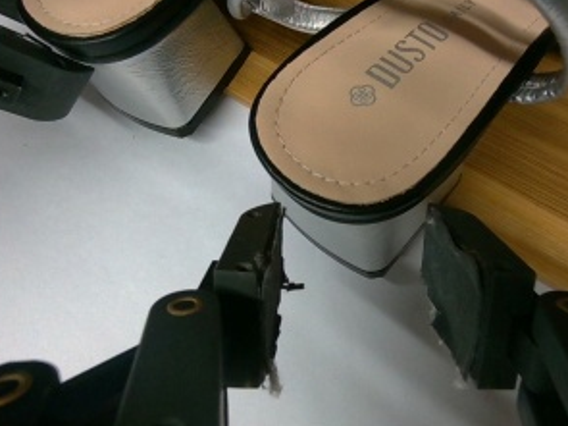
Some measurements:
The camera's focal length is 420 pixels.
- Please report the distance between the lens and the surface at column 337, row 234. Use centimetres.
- Roughly 12.1 centimetres.
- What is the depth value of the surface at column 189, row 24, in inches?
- Approximately 5.5 inches.
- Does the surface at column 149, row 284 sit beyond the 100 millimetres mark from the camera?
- yep
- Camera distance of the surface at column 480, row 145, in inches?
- 5.9 inches from the camera.
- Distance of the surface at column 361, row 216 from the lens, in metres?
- 0.097 metres.
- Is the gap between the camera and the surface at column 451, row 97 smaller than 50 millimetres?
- nope
